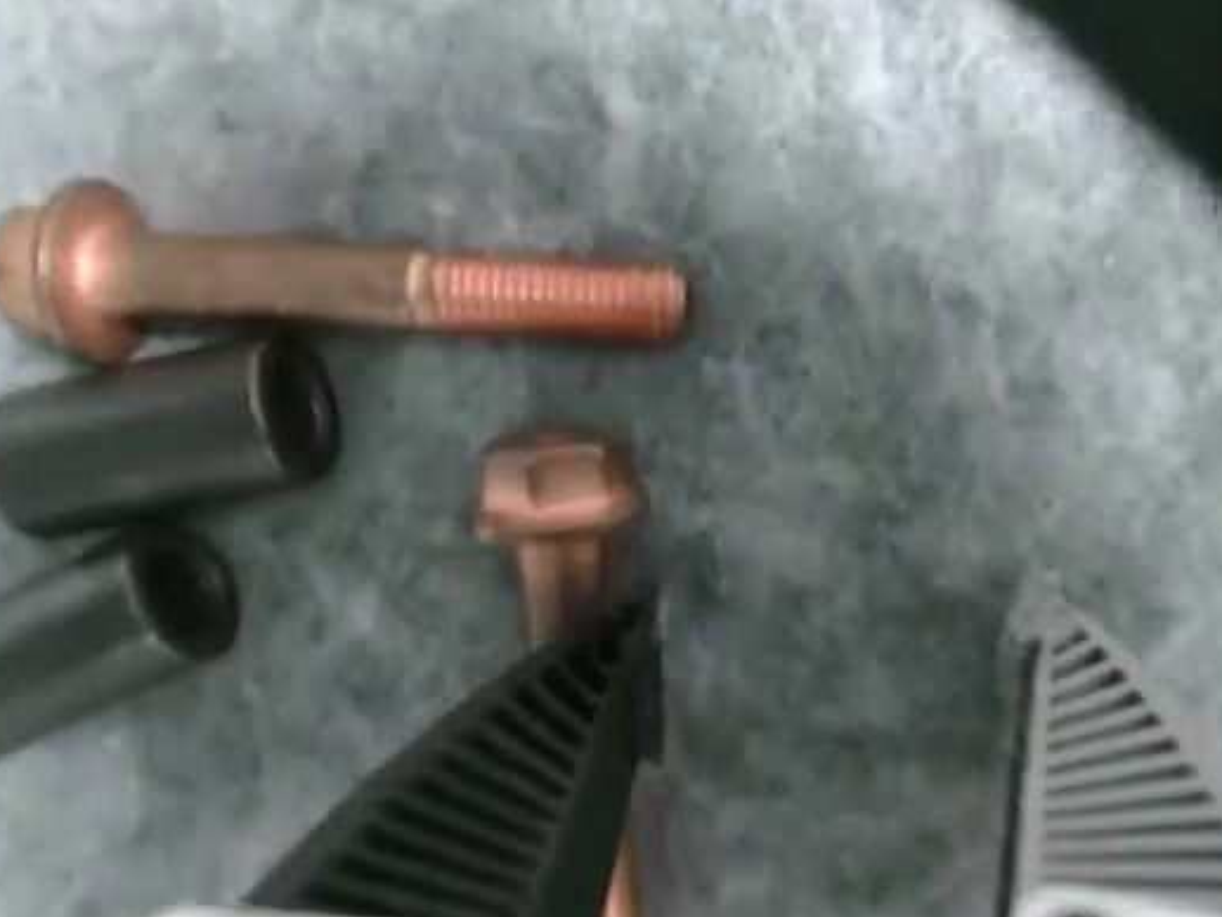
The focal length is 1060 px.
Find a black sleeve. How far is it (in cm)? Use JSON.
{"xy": [159, 431], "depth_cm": 11.2}
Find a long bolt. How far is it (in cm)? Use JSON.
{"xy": [325, 287], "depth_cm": 11.3}
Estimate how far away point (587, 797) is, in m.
0.10
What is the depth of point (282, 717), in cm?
13.0
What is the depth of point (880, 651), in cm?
11.9
